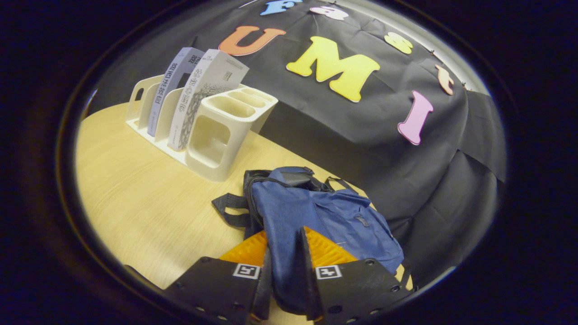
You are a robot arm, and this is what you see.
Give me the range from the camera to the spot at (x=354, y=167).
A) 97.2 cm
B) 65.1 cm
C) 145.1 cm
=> B)
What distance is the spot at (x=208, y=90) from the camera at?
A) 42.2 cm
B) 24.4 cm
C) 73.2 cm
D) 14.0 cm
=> B)
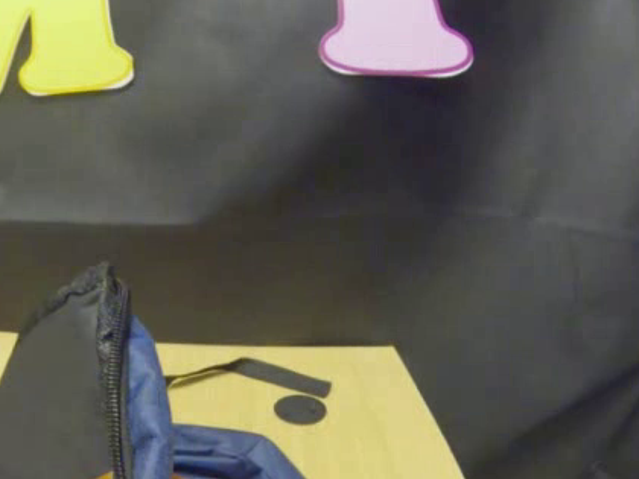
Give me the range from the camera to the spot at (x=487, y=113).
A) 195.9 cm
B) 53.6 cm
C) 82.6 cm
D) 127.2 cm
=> B)
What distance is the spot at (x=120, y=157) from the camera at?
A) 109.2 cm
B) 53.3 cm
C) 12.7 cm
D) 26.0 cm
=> B)
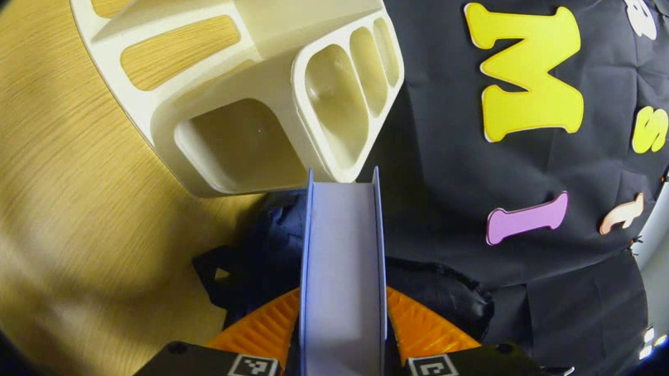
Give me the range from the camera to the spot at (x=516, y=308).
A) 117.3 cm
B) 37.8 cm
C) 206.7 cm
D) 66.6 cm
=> D)
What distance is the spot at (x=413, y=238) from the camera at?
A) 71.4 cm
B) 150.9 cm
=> A)
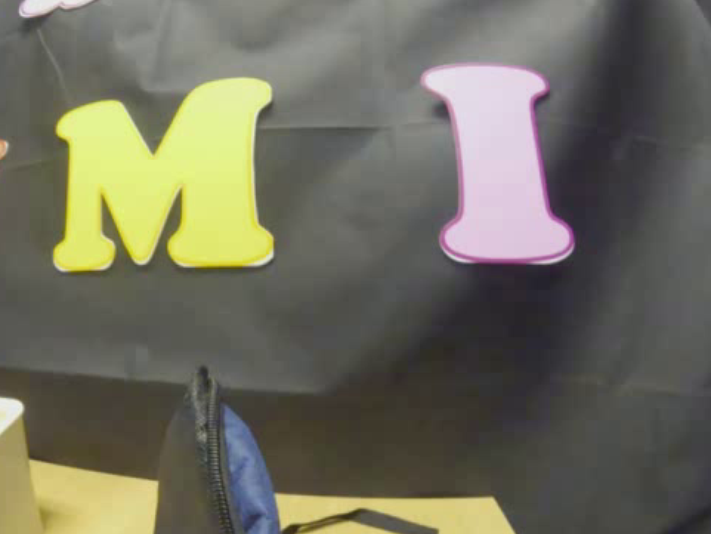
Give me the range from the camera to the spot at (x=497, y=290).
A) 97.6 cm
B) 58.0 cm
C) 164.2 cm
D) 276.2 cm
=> B)
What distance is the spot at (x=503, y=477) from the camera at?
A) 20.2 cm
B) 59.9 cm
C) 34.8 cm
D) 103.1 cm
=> B)
